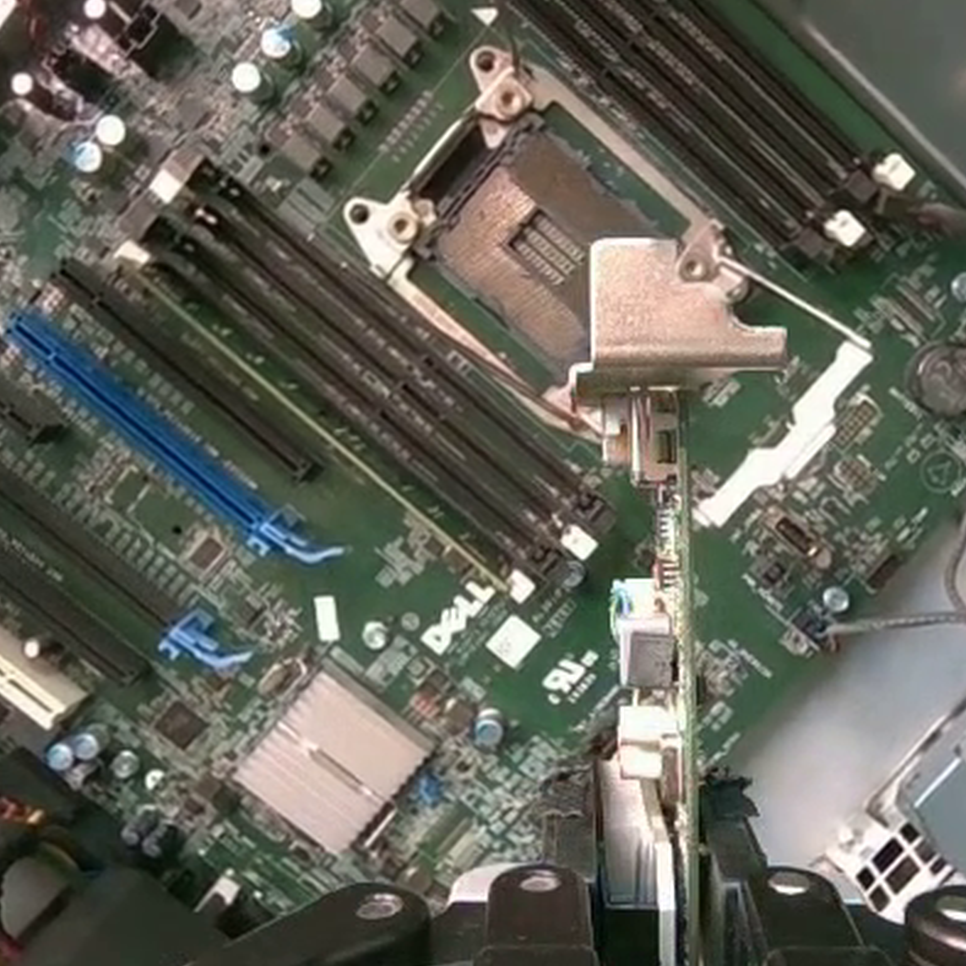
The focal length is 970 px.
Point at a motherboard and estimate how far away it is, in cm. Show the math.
Location: (216, 506)
Edges: (14, 100), (772, 719)
Apparent size = sqrt((772 - 14)**2 + (719 - 100)**2) = 979 px
Real size ~ 28.7 cm
Distance from the camera = focal length * real size / apparent size = 970 * 28.7 / 979 = 28.4 cm
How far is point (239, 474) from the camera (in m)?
0.285
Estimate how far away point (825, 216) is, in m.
0.275
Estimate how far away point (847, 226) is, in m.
0.266
